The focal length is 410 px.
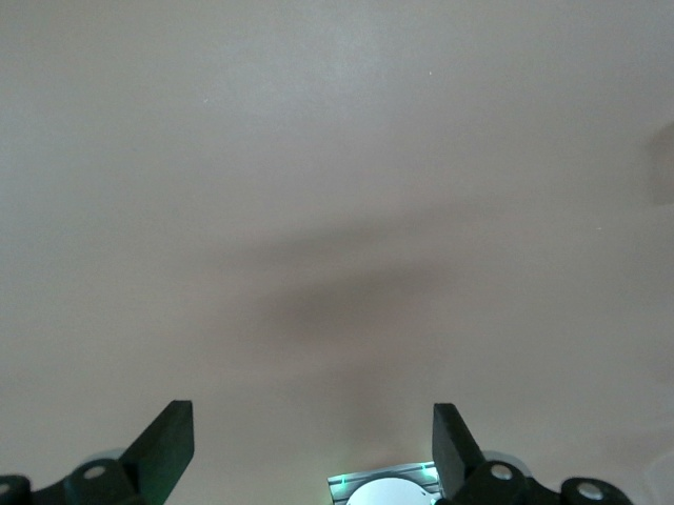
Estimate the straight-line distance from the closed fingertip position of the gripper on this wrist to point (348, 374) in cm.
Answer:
45.7

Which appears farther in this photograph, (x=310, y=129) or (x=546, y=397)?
(x=546, y=397)

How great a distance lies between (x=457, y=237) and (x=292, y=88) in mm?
285

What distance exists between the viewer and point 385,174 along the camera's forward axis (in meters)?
0.53

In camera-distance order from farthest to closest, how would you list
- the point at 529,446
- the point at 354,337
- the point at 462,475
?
the point at 529,446
the point at 354,337
the point at 462,475

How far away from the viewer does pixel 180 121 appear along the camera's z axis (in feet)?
1.65

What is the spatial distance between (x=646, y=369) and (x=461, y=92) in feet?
1.63

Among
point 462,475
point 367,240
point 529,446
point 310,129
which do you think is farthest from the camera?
point 529,446

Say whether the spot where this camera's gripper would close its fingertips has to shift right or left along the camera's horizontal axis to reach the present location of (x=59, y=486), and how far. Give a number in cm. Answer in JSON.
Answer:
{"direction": "left", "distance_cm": 6.3}

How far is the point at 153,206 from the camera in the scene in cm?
53.4

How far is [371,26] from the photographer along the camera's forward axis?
1.563 ft

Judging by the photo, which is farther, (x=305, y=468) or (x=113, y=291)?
(x=305, y=468)

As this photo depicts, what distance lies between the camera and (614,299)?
57.6 centimetres

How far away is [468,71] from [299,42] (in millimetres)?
205

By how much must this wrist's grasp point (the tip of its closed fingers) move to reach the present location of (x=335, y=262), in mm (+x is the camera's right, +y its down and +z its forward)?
(4, -55, 393)

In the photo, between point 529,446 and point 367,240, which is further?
point 529,446

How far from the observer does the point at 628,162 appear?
52.3 centimetres

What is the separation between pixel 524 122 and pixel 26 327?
28.98 inches

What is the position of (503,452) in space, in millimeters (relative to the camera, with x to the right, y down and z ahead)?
(262, 314, 649)

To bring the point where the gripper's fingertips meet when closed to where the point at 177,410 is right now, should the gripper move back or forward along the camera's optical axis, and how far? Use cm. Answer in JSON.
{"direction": "back", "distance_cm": 2.5}

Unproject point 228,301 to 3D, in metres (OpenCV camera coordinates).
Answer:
(-0.157, 0.062, 0.572)

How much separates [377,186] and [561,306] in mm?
317

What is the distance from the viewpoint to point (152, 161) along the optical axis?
20.37 inches

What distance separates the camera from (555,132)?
1.679ft

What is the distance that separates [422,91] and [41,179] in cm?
49.8

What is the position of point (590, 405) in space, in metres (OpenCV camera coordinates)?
(0.386, 0.230, 0.625)

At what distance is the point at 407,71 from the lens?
491 mm
